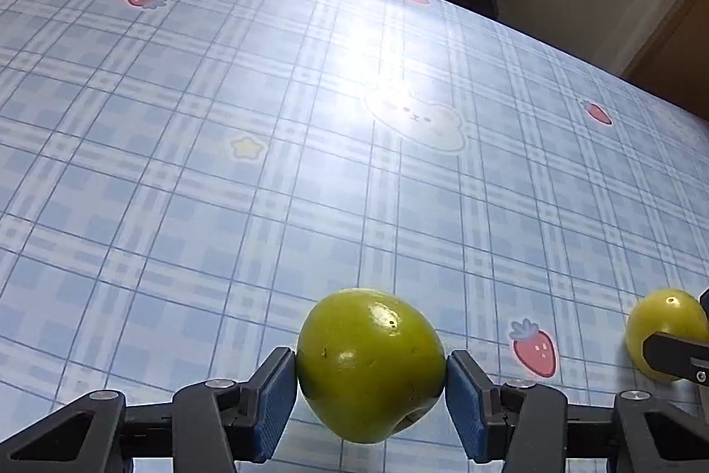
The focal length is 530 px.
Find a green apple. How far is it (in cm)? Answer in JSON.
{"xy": [370, 365], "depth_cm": 13.5}
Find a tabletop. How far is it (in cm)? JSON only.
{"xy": [167, 181], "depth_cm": 22.2}
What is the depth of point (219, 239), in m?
0.214
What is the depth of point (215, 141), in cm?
24.5
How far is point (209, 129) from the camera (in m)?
0.248
